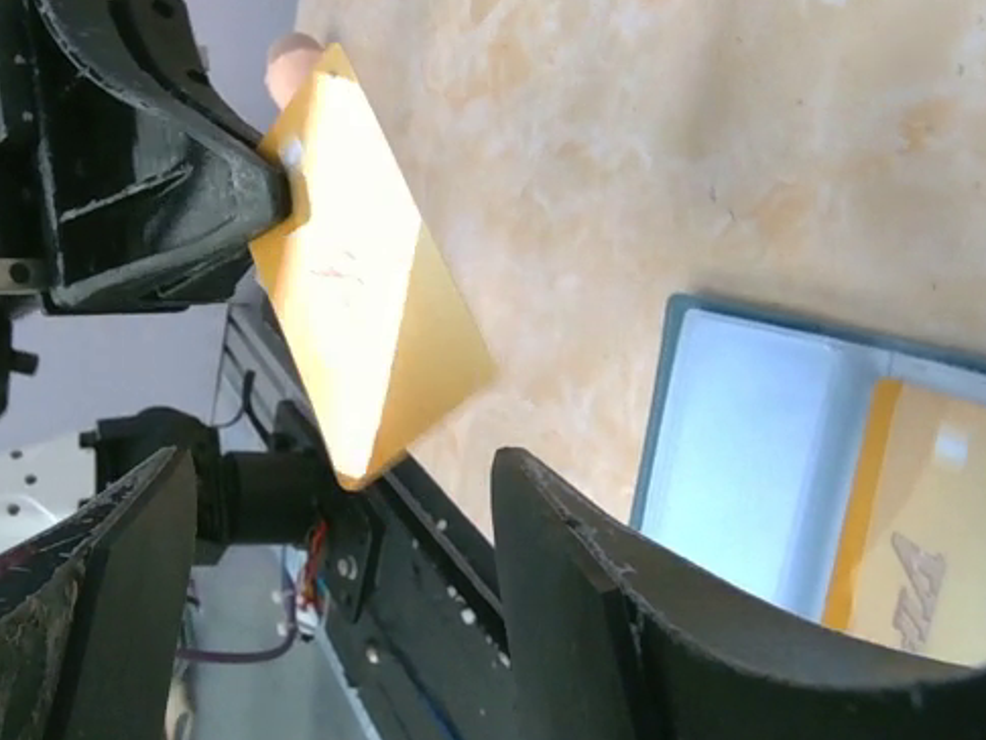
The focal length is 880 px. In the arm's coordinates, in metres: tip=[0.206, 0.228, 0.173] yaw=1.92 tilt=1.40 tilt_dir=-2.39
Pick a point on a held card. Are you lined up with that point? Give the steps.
Held card: pixel (368, 285)
Going straight down, the gripper lands at: (916, 495)
Error right in the picture ≈ -0.027 m
Error up in the picture ≈ 0.043 m
Picture right, in the arm's axes = (cos(yaw), sin(yaw)) = (cos(1.92), sin(1.92)) = (-0.342, 0.940)
Picture up, in the arm's axes = (-sin(yaw), cos(yaw)) = (-0.940, -0.342)
Move = error right × picture right + error up × picture up = -0.027 × (-0.342, 0.940) + 0.043 × (-0.940, -0.342) = (-0.031, -0.040) m
Goal = tip + move = (0.206, 0.228) + (-0.031, -0.040) = (0.175, 0.188) m
Distance to move = √((-0.031)² + (-0.040)²) = 0.051 m
Lined up (within 0.02 m)? 0.051 ≥ 0.02, so no
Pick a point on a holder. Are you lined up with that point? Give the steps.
Holder: pixel (745, 438)
Going straight down, the gripper lands at: (916, 495)
Error right in the picture ≈ -0.052 m
Error up in the picture ≈ 0.022 m
Picture right, in the arm's axes = (cos(yaw), sin(yaw)) = (cos(1.92), sin(1.92)) = (-0.342, 0.940)
Picture up, in the arm's axes = (-sin(yaw), cos(yaw)) = (-0.940, -0.342)
Move = error right × picture right + error up × picture up = -0.052 × (-0.342, 0.940) + 0.022 × (-0.940, -0.342) = (-0.003, -0.056) m
Goal = tip + move = (0.206, 0.228) + (-0.003, -0.056) = (0.203, 0.172) m
Distance to move = √((-0.003)² + (-0.056)²) = 0.056 m
Lined up (within 0.02 m)? 0.056 ≥ 0.02, so no
